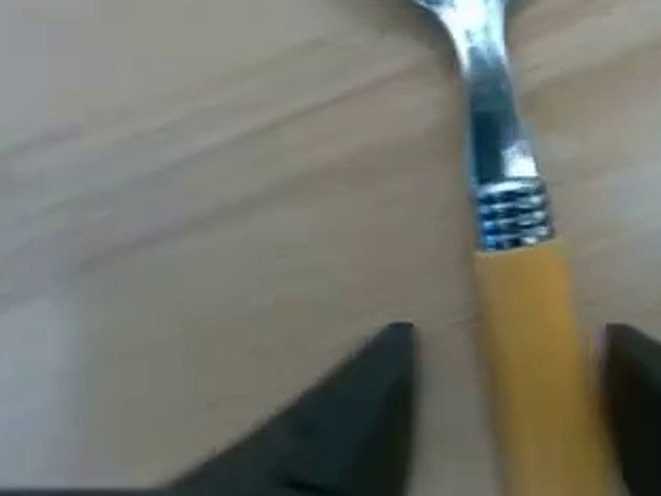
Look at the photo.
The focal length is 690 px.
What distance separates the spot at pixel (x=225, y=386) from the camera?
11 cm.
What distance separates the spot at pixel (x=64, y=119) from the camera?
11 cm.
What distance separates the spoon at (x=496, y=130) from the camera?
9 cm.
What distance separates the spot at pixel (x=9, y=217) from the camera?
11 cm.
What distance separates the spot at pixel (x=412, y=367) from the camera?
9 cm.
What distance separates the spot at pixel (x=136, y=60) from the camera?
10 cm.
